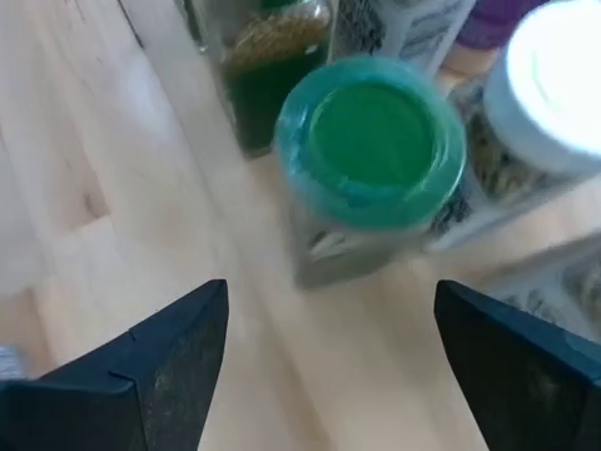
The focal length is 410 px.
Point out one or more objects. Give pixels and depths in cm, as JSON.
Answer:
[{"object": "green-capped shelf jar", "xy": [369, 132], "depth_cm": 9.5}]

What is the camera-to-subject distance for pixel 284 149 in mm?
96

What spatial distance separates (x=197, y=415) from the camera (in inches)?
3.28

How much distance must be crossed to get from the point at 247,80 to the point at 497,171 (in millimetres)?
88

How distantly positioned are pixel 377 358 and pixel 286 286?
5.3cm

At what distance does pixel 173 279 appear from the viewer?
0.764 ft

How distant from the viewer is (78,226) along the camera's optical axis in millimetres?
239

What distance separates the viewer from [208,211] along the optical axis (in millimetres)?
245

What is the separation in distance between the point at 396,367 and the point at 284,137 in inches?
5.09

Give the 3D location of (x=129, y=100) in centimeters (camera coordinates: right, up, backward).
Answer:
(-11.2, 8.1, -26.3)

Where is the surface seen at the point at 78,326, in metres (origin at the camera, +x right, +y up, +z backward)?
(-0.125, -0.056, -0.224)

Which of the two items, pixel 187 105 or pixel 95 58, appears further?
pixel 95 58

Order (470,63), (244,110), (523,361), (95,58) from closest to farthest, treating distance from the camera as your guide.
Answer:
(523,361), (244,110), (470,63), (95,58)

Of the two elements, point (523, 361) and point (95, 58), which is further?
point (95, 58)

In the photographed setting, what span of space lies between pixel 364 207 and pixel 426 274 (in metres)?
0.114

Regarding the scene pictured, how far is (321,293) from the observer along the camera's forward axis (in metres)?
0.190

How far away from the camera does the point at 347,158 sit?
0.307 feet

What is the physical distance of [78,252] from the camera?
9.26 inches
